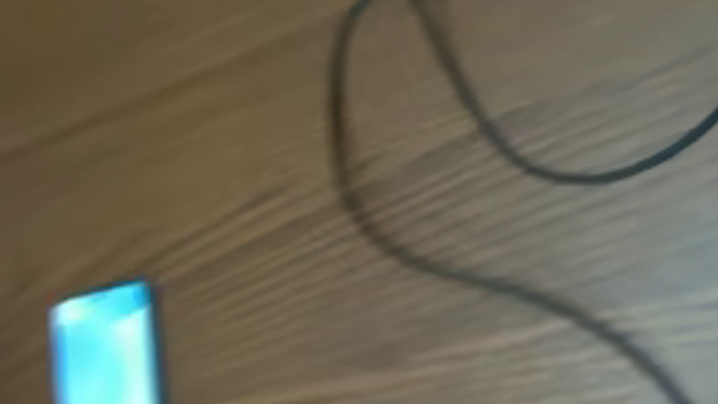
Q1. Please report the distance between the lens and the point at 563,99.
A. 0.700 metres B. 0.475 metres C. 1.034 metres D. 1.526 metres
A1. B. 0.475 metres

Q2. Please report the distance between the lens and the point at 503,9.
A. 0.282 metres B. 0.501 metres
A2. B. 0.501 metres

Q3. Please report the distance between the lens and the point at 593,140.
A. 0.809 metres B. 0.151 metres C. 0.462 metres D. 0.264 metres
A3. C. 0.462 metres

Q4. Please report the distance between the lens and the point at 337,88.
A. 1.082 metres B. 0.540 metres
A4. B. 0.540 metres

